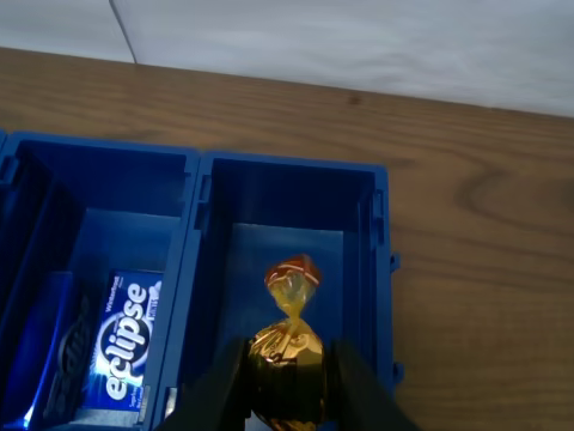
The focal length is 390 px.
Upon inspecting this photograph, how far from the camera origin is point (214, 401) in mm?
66

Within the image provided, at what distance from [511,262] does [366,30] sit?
200 mm

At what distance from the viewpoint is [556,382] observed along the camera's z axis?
25.2cm

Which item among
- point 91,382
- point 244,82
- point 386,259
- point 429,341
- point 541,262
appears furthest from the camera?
point 244,82

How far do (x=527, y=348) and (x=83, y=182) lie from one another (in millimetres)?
311

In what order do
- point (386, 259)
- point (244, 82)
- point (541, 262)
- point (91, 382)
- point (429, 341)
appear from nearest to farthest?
point (386, 259) < point (91, 382) < point (429, 341) < point (541, 262) < point (244, 82)

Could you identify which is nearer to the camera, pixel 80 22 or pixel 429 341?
pixel 429 341

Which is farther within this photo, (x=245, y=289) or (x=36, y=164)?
(x=245, y=289)

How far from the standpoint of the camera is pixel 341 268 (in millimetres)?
273

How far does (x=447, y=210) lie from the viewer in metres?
0.30

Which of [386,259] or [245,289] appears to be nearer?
[386,259]

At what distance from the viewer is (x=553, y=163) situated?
325 millimetres

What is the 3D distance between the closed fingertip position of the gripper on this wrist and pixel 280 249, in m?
0.18

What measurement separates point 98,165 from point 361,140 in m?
0.20

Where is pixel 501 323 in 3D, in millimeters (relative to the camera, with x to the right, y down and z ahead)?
(149, 75, 266)

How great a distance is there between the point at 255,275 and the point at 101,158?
4.69 inches

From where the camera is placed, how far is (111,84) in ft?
1.08

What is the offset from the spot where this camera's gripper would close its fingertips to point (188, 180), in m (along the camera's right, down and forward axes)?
(-0.055, -0.050, 0.107)

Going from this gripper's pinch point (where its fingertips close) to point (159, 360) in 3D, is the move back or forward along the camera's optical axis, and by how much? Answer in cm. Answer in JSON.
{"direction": "forward", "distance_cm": 6.7}

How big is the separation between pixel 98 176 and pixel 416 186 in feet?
0.74

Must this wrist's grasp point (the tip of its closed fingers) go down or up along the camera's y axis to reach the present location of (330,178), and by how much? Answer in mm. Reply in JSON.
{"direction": "up", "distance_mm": 52}

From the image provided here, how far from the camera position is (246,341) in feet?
0.31

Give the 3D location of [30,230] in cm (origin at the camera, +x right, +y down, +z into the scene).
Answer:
(-14.1, 0.8, 21.9)

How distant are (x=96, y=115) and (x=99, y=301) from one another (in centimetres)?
15.3

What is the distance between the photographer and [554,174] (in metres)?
0.32

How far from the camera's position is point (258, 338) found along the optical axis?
0.09 m

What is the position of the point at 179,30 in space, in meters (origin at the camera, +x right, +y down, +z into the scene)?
(-0.081, -0.140, 0.299)
